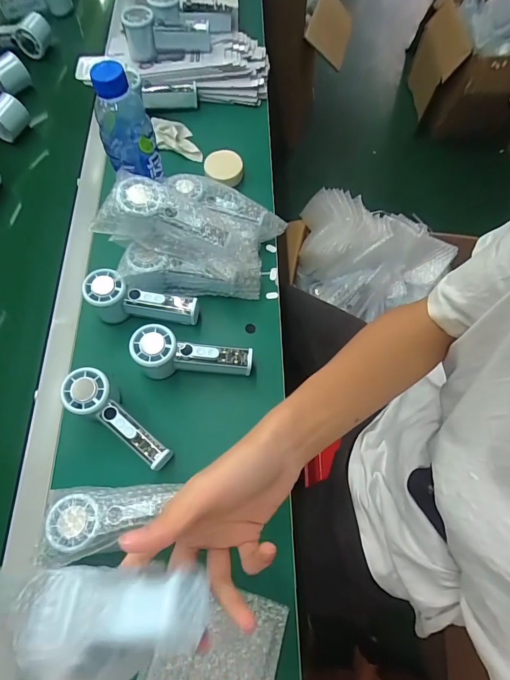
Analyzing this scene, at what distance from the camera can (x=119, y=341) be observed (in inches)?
20.32

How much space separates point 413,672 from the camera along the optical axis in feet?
2.765

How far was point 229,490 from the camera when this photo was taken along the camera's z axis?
22.4 cm

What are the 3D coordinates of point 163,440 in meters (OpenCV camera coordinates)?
(-0.125, 0.136, 0.470)

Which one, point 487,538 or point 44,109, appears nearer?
point 487,538

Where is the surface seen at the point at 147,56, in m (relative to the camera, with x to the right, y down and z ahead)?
(-0.201, -0.517, 0.705)

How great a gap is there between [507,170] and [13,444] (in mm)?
2110

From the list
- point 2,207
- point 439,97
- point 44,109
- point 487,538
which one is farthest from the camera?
point 439,97

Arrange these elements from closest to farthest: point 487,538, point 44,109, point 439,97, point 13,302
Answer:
point 487,538, point 44,109, point 13,302, point 439,97

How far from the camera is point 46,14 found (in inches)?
34.02

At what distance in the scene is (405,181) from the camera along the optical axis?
1.734 metres

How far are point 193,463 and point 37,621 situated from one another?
0.845ft

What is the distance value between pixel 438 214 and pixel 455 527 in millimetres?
1863

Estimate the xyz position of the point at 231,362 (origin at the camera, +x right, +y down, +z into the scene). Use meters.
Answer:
(-0.032, 0.031, 0.466)

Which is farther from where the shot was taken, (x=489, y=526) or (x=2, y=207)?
(x=2, y=207)

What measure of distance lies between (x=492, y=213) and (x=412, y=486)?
187.3 centimetres

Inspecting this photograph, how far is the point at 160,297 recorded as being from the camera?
0.495 metres

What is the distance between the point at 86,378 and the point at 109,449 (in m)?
0.128

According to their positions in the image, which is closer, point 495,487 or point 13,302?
point 495,487

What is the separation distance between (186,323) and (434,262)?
717 mm

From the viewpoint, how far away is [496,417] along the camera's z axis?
1.006 feet

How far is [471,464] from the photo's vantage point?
12.60 inches

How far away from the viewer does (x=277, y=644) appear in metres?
0.351
